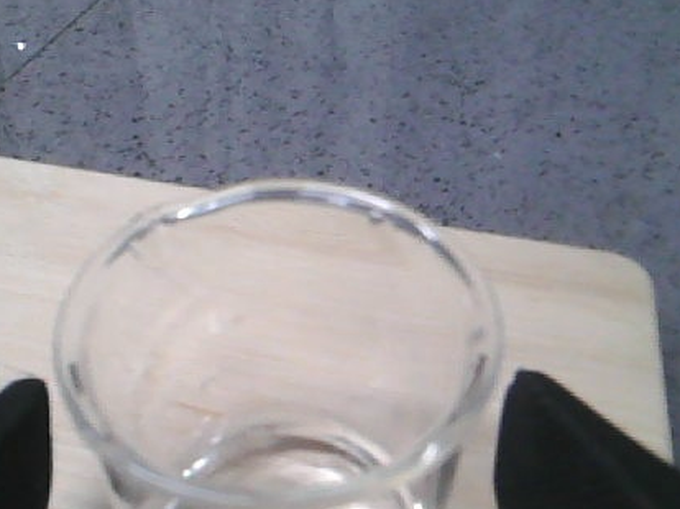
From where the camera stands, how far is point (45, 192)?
0.201 metres

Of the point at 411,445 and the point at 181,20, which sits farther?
the point at 181,20

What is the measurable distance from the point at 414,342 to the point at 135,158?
154 millimetres

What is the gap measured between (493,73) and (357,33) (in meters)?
0.058

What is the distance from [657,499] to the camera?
8.3cm

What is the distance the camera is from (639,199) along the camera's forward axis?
23.7 cm

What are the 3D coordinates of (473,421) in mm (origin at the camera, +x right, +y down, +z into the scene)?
(13, 16, 81)

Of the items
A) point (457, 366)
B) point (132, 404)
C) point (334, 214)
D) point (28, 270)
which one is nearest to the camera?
point (334, 214)

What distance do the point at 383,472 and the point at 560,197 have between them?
16.9 centimetres

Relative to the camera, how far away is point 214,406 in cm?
15.1

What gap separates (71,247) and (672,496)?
0.466ft

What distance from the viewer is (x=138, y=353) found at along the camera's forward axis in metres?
0.122

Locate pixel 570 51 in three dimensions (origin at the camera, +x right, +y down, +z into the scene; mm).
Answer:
(87, -77, 309)

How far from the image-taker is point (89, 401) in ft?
0.274

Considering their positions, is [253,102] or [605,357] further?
[253,102]

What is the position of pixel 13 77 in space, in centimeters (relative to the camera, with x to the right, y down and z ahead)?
(-11.8, -6.4, 28.2)

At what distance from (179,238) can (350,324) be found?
2.7cm

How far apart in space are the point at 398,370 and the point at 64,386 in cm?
8.8

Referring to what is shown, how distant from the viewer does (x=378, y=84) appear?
0.286 meters

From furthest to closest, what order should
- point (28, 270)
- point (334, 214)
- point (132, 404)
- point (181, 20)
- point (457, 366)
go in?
1. point (181, 20)
2. point (28, 270)
3. point (457, 366)
4. point (132, 404)
5. point (334, 214)

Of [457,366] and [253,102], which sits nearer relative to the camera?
[457,366]

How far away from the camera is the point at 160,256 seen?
0.110m

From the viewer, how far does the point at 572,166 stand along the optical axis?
250 mm
